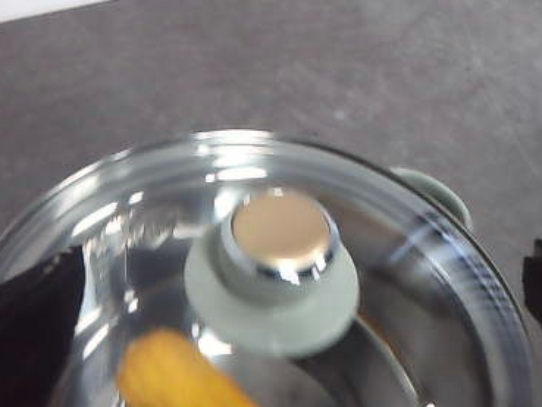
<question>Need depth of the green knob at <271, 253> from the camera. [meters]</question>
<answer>It's 0.251 m away.</answer>
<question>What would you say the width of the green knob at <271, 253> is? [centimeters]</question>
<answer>Best guess: 6.1 cm.</answer>
